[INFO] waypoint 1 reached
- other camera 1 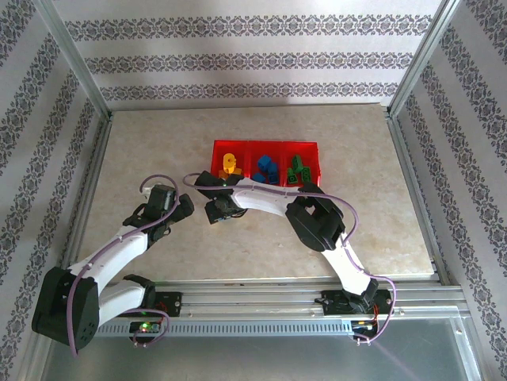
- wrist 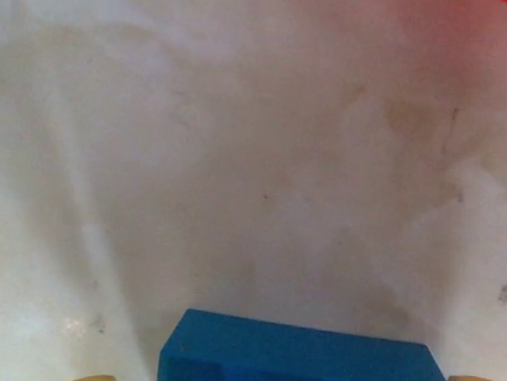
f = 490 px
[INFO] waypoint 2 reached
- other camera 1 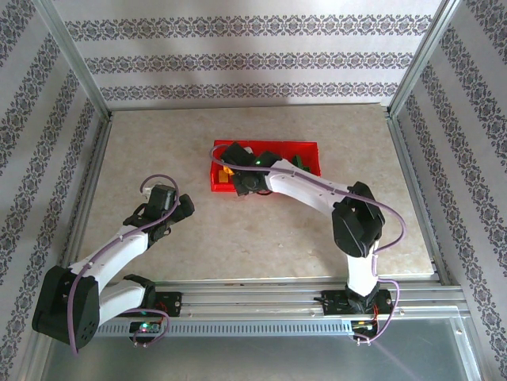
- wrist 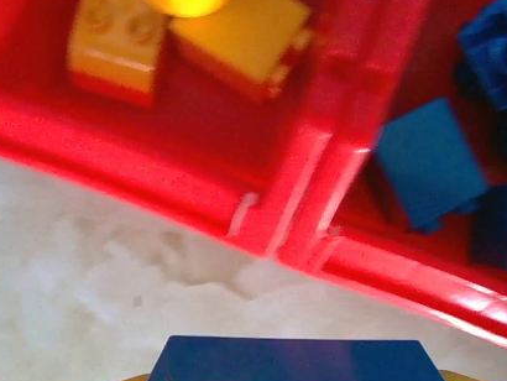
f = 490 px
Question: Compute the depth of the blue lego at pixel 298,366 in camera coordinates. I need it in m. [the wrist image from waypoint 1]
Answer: Approx. 0.078 meters.

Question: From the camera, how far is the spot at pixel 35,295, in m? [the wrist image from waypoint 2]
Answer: Approx. 0.200 meters.

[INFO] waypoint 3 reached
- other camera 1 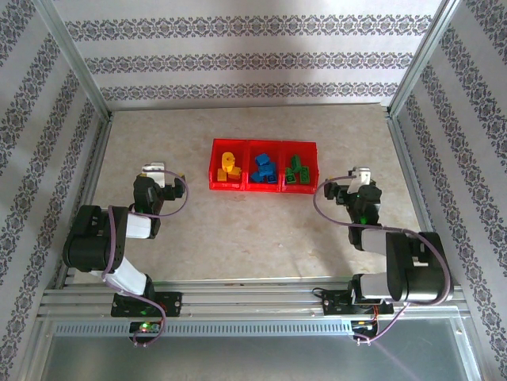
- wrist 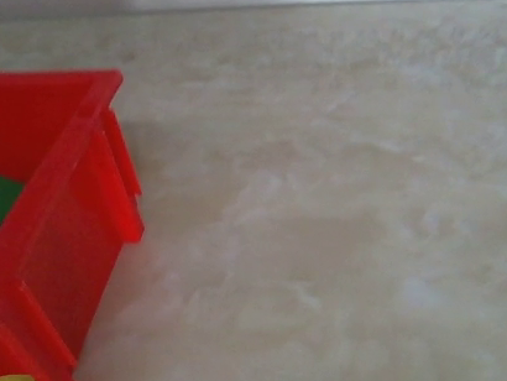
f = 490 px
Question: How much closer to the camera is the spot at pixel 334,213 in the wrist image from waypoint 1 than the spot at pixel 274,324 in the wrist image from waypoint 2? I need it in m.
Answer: 0.110 meters.

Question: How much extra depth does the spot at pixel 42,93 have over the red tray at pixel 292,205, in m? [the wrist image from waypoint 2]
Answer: Approx. 0.032 meters.

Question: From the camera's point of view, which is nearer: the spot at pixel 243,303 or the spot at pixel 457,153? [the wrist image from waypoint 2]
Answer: The spot at pixel 457,153.

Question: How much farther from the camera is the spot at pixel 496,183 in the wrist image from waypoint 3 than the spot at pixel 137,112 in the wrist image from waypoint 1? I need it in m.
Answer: 0.172 meters.

